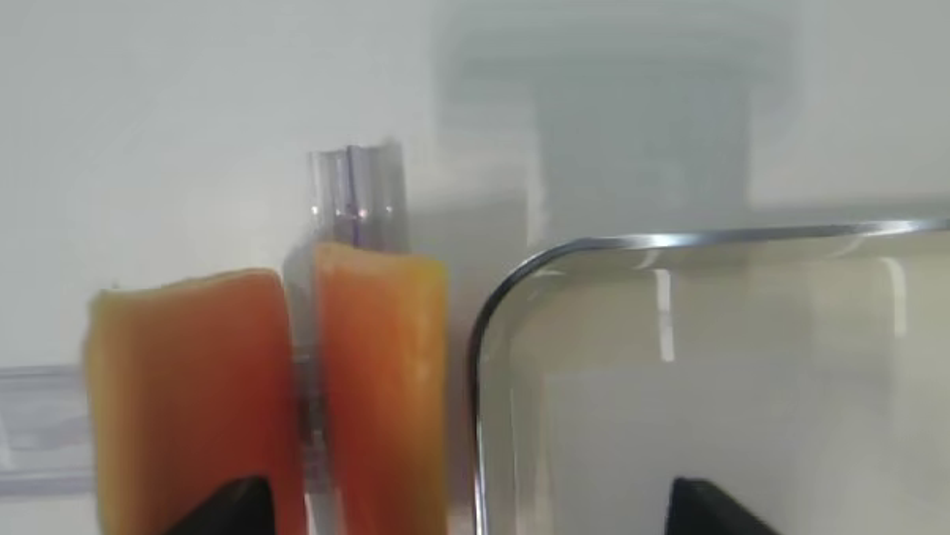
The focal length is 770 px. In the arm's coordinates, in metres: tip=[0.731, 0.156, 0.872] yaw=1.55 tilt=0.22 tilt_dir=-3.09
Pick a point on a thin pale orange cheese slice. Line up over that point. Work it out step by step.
Thin pale orange cheese slice: pixel (188, 360)
Spot straight below the gripper: (471, 392)
Error right in the picture ≈ -0.045 m
Error up in the picture ≈ 0.022 m
Picture right, in the arm's axes = (cos(yaw), sin(yaw)) = (cos(1.55), sin(1.55)) = (0.021, 1.000)
Picture up, in the arm's axes = (-sin(yaw), cos(yaw)) = (-1.000, 0.021)
Move = error right × picture right + error up × picture up = -0.045 × (0.021, 1.000) + 0.022 × (-1.000, 0.021) = (-0.023, -0.045) m
Target = tip + move = (0.731, 0.156) + (-0.023, -0.045) = (0.708, 0.111) m
Distance to move = √((-0.023)² + (-0.045)²) = 0.051 m
Already lined up (within 0.02 m)? 0.051 ≥ 0.02, so no
